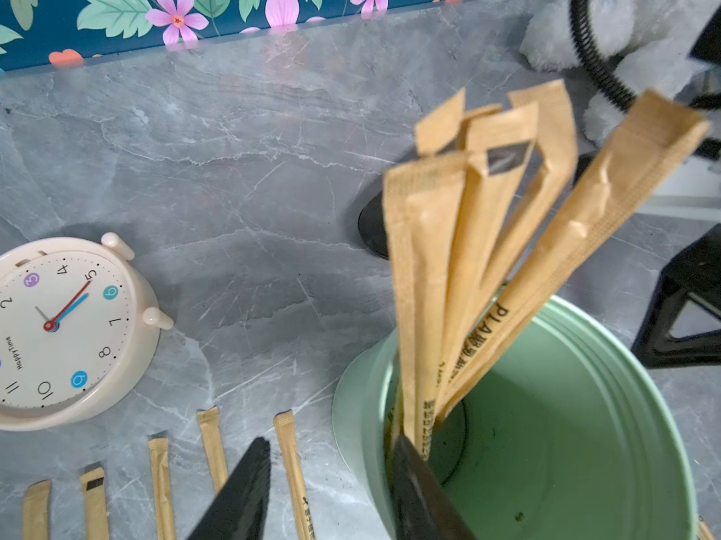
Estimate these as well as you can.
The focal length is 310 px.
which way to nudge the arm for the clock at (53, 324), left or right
left
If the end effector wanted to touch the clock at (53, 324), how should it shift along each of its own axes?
19.6 cm left, 3.7 cm down, 11.6 cm forward
